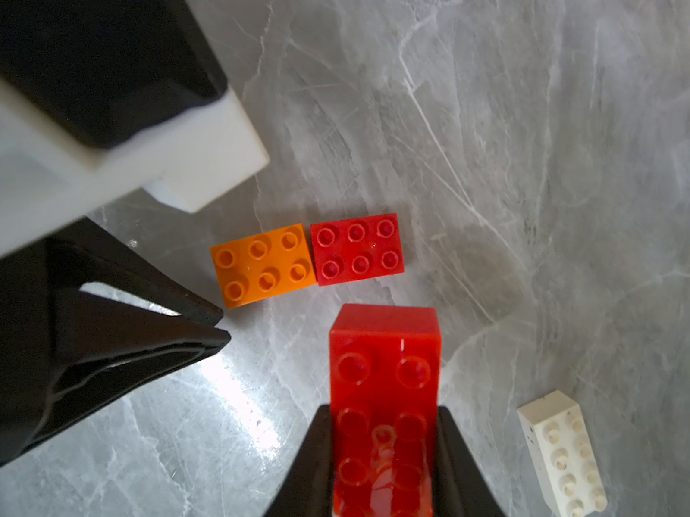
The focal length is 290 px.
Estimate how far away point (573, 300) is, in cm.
19.8
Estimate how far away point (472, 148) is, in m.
0.19
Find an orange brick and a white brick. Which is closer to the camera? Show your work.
Orange brick: pixel (263, 264), depth ≈ 15.3 cm
White brick: pixel (553, 424), depth ≈ 17.6 cm
Depths: 15.3 < 17.6
Closer to the camera: orange brick
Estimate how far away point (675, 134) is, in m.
0.21
